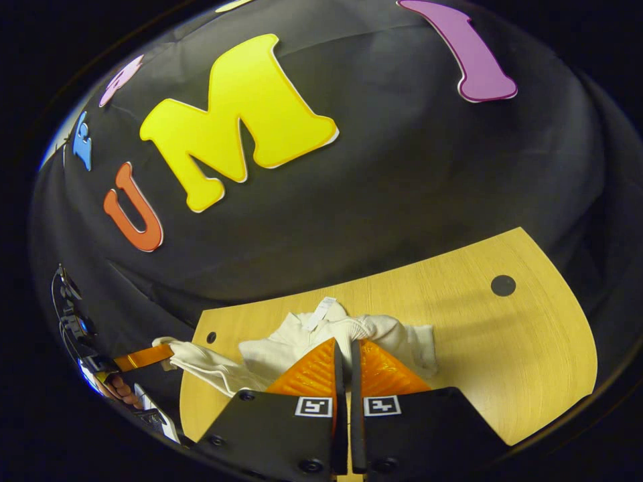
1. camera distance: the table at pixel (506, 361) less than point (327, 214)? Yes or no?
yes
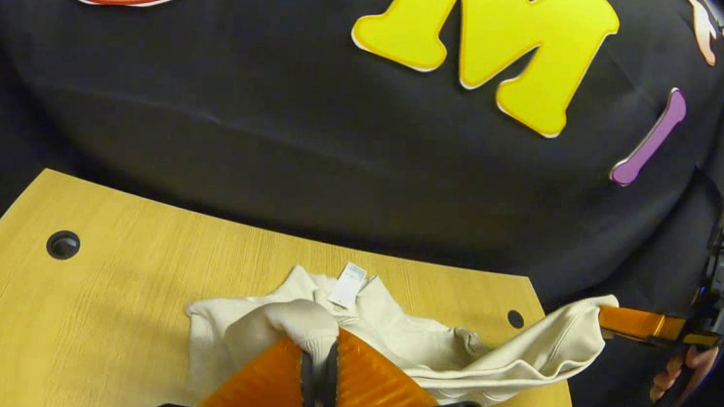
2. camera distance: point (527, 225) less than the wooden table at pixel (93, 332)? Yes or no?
no
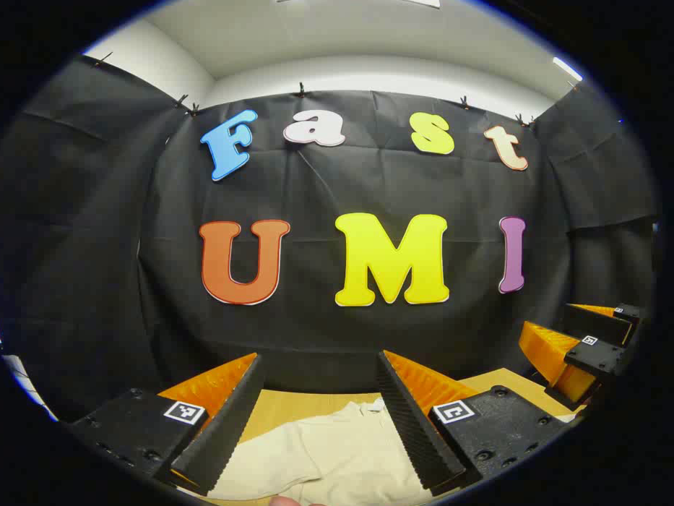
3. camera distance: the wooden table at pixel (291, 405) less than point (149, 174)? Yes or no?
yes
